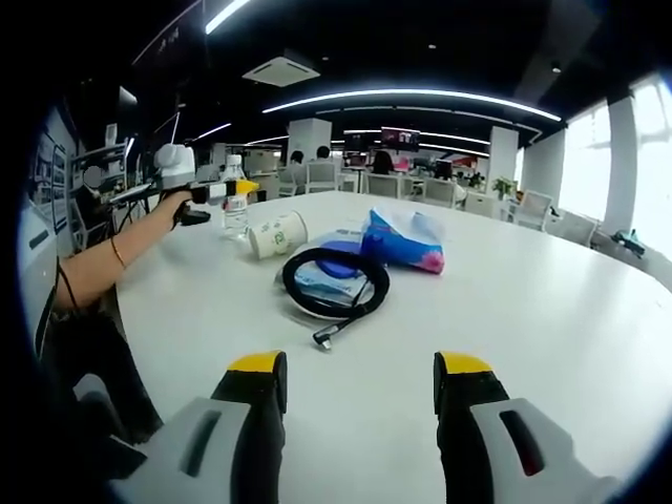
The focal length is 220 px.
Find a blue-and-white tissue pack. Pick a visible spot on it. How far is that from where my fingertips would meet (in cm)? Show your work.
Where the fingertips would meet: at (371, 346), depth ≈ 12.8 cm
Blue-and-white tissue pack: at (397, 238), depth ≈ 34.2 cm
Forward = object depth − fingertip depth = 34.2 − 12.8 = 21.4 cm
Right of the fingertips ≈ 5.8 cm
Down from the fingertips ≈ -8.2 cm
Distance = √(forward² + right² + down²) = √(21.4² + 5.8² + (-8.2)²) = 23.6 cm
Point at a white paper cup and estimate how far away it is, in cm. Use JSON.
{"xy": [276, 236], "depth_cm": 35.1}
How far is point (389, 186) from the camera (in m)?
2.52
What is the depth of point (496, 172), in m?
3.47
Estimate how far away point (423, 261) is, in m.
0.34
